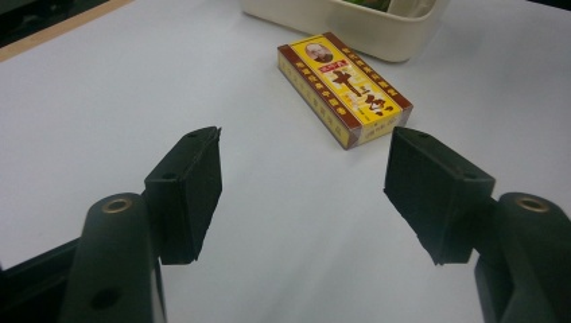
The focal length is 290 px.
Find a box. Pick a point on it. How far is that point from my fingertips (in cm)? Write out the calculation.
Where the fingertips would meet: at (298, 149), depth ≈ 10.8 cm
Box: at (360, 106), depth ≈ 22.2 cm
Ahead = object depth - fingertip depth = 22.2 - 10.8 = 11.4 cm
Right of the fingertips ≈ 5.2 cm
Down from the fingertips ≈ -3.7 cm
Total distance = sqrt(ahead^2 + right^2 + down^2) = sqrt(11.4^2 + 5.2^2 + (-3.7)^2) = 13.1 cm
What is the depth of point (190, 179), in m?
0.077
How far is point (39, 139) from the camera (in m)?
0.237
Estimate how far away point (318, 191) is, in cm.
20.5
